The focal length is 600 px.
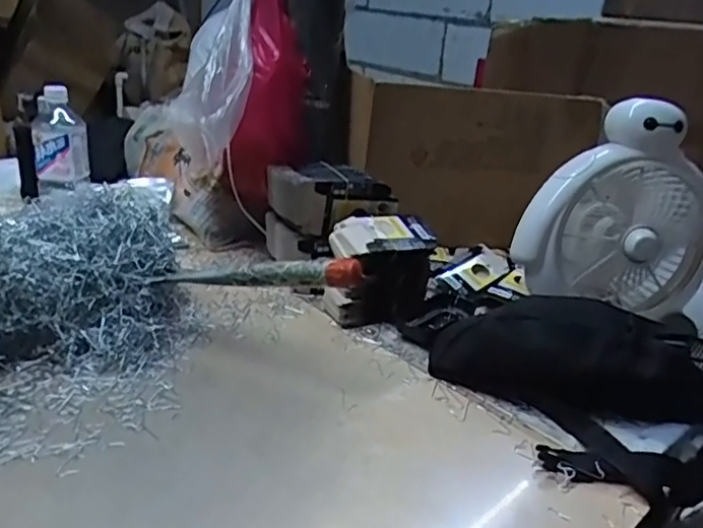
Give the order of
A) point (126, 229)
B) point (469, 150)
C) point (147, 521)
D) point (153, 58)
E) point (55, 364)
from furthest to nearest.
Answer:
point (153, 58) > point (469, 150) > point (126, 229) > point (55, 364) > point (147, 521)

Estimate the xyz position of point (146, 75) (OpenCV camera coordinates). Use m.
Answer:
(-0.915, -0.842, 2.681)

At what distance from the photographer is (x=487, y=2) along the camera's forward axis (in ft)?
8.228

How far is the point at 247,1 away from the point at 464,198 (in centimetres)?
41.1

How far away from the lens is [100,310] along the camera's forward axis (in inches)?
23.41

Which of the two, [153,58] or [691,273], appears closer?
[691,273]

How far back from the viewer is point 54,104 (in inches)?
34.86

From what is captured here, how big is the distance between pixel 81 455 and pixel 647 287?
685 millimetres

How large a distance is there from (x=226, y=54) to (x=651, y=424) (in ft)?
2.067

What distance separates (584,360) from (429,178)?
397 millimetres

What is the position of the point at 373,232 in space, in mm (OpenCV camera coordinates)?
(26, -38, 715)

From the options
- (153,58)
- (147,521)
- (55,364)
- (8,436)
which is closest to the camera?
(147,521)

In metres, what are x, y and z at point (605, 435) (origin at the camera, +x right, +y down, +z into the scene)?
(0.224, 0.151, 0.529)

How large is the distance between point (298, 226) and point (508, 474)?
38.5 cm

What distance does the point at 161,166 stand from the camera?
97.7 centimetres

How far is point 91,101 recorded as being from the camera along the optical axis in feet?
8.534

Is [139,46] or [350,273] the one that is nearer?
[350,273]

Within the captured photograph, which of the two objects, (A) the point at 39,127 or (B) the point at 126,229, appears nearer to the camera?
(B) the point at 126,229

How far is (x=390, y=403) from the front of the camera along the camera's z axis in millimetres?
586

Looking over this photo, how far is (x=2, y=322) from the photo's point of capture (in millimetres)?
558

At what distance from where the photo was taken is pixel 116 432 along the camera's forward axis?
0.507 metres

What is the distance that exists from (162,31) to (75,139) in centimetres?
201.5

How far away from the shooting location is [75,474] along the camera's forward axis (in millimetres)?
460
